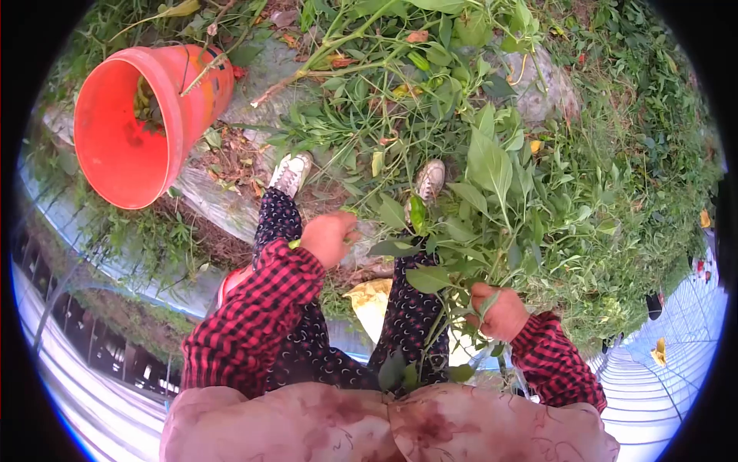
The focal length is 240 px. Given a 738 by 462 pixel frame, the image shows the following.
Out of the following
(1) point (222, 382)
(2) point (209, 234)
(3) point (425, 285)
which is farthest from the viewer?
(2) point (209, 234)

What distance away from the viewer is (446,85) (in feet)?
1.660

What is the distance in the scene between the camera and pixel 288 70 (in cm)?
45.7

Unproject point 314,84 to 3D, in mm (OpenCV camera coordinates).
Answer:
(-143, -370, 493)

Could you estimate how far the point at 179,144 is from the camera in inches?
10.40

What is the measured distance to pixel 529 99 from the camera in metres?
0.502

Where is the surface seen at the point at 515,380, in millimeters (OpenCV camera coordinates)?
(323, 334, 386)

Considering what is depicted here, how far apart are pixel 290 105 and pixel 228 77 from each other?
0.645ft

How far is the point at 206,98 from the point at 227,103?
0.207 m

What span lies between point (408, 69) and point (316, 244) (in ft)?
1.570

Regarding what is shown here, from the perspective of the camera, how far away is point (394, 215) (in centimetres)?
50.6

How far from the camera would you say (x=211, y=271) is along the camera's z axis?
3.146 feet

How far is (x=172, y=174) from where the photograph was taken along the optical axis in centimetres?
28.6

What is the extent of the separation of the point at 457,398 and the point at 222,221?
878 millimetres

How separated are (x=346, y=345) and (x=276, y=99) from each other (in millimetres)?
1232

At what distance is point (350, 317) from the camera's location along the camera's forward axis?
1.205m

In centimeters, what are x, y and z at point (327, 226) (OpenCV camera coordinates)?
(-6.3, -1.0, 33.5)

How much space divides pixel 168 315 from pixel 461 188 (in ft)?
7.940

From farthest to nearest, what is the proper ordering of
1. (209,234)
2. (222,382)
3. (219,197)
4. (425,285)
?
(209,234), (219,197), (425,285), (222,382)

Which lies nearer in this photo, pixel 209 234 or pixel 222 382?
pixel 222 382

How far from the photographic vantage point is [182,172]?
24.27 inches

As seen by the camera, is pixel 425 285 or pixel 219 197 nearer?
pixel 425 285

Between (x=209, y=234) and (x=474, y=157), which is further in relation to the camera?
(x=209, y=234)
